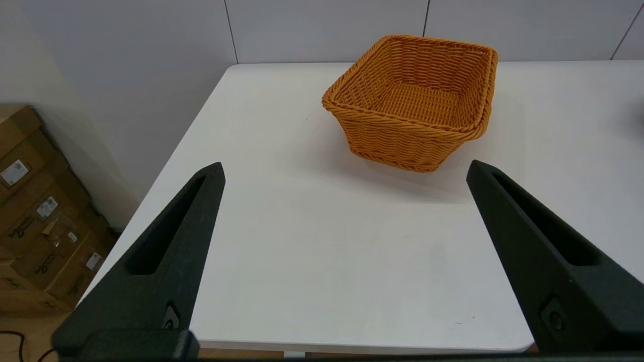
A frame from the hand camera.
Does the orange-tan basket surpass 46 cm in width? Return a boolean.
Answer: False
